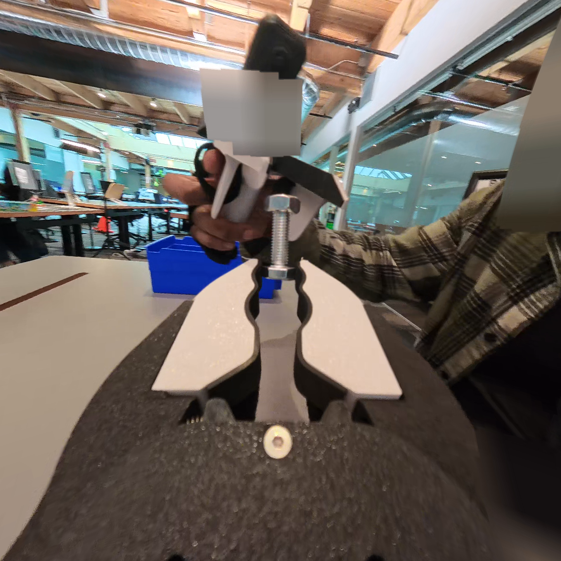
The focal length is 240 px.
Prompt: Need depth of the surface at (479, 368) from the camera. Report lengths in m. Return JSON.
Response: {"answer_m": 0.30}

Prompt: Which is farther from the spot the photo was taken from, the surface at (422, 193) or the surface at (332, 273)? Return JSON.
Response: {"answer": "surface at (422, 193)"}

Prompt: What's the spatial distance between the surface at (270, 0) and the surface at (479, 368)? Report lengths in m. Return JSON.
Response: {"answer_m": 4.46}

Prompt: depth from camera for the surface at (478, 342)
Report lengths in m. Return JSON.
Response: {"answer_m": 0.30}

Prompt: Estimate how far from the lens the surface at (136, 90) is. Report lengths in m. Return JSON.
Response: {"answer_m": 3.61}

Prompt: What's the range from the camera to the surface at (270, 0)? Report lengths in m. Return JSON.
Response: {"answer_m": 2.92}

